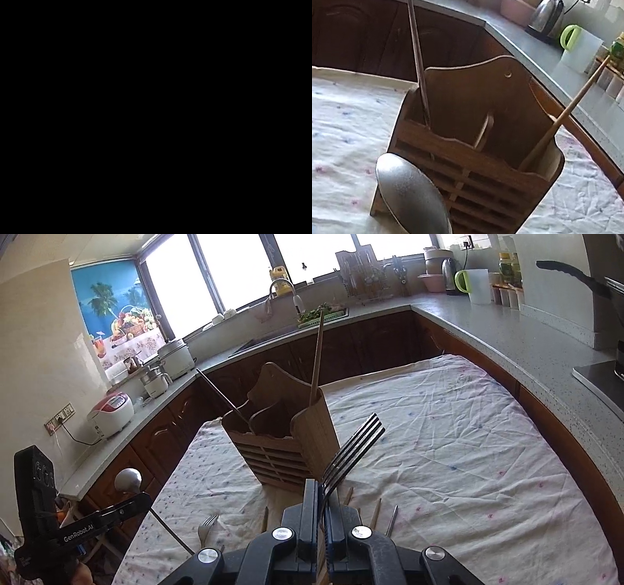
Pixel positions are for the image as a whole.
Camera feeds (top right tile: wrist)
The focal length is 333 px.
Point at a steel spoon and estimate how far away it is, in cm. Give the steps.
Location: (414, 201)
Edge pixels: (392, 216), (436, 187)
Span in the image = √((436 − 392)² + (216 − 187)²) = 53 px
True span ≈ 1.8 cm
Depth = focal length × true span / span in the image = 333 × 1.8 / 53 = 11.3 cm
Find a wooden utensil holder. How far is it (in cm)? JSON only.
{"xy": [475, 172], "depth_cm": 28.4}
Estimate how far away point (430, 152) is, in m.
0.282
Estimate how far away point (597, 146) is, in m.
0.701
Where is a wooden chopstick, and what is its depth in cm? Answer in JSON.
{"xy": [562, 119], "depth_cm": 31.1}
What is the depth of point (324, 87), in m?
0.489
